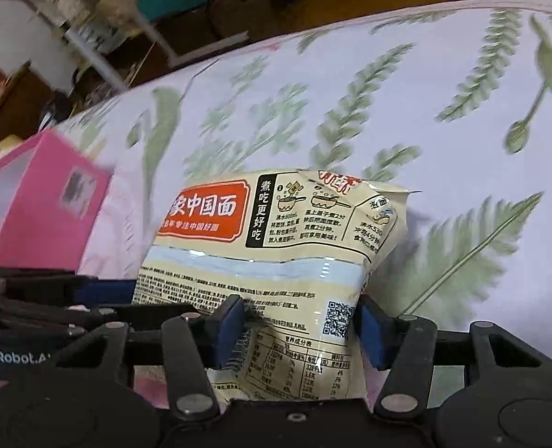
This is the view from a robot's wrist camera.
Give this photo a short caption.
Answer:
Robot gripper at a noodle packet
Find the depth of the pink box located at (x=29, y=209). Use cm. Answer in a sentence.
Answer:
The pink box located at (x=29, y=209) lies at roughly 28.5 cm from the camera.
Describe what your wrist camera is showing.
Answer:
Your black gripper is at a cream-coloured food packet printed with Chinese text, a red label and cooking pictures. The packet rests on a pale surface patterned with green leaves. Part of a pink object shows at the left edge, and the area beyond the surface at the top left is dark.
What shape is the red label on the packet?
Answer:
It is roughly a rectangle with rounded corners.
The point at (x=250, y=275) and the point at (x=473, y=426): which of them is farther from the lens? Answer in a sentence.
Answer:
Given the point at (x=250, y=275) and the point at (x=473, y=426), the farther one from the lens is the point at (x=250, y=275).
